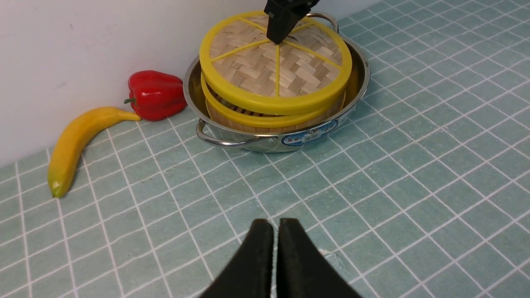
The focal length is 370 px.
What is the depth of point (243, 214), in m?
0.472
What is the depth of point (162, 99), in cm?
58.0
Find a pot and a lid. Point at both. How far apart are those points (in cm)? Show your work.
Pot: at (286, 141), depth ≈ 49.4 cm
Lid: at (284, 79), depth ≈ 49.2 cm
Offset across the image ≈ 8.2 cm
Depth offset = 49.4 − 49.2 = 0.2 cm
Straight-line distance = √(offset across the image² + depth offset²) = √(8.2² + 0.2²) = 8.2 cm
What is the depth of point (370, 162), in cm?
51.9
